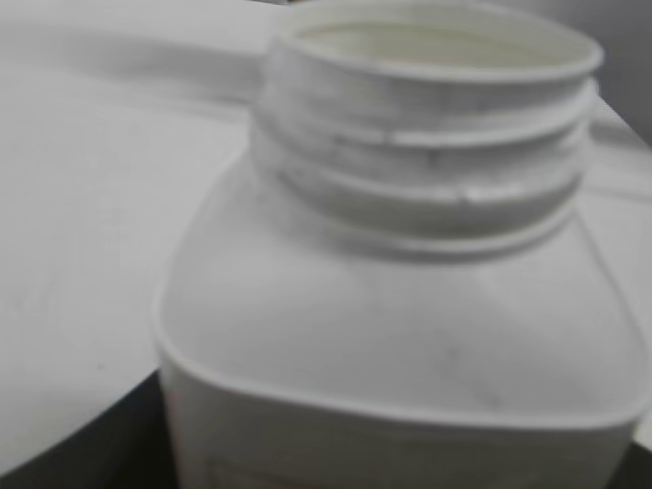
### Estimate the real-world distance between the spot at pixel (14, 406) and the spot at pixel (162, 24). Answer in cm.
39.7cm

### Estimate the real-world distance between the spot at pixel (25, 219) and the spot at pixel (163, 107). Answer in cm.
13.0cm

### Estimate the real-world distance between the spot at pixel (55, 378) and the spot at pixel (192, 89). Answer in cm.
23.9cm

